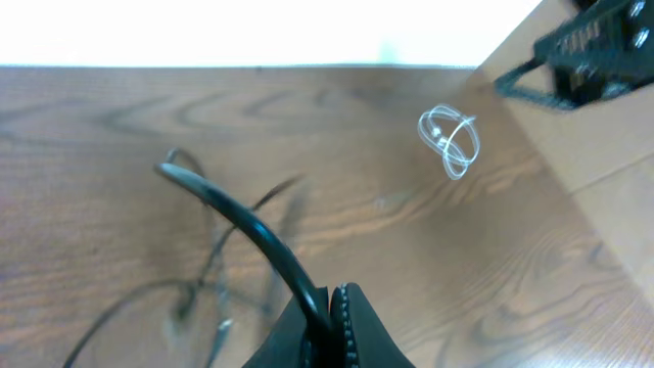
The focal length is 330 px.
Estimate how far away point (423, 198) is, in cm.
59.3
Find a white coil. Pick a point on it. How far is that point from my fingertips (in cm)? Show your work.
Where the fingertips would meet: pixel (326, 302), depth ≈ 9.5 cm
White coil: pixel (430, 132), depth ≈ 69.6 cm
Ahead = object depth - fingertip depth = 69.6 - 9.5 = 60.1 cm
Right of the fingertips ≈ 21.3 cm
Down from the fingertips ≈ -14.3 cm
Total distance = √(ahead² + right² + down²) = √(60.1² + 21.3² + (-14.3)²) = 65.3 cm
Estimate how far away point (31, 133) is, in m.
0.39
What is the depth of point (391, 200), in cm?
56.0
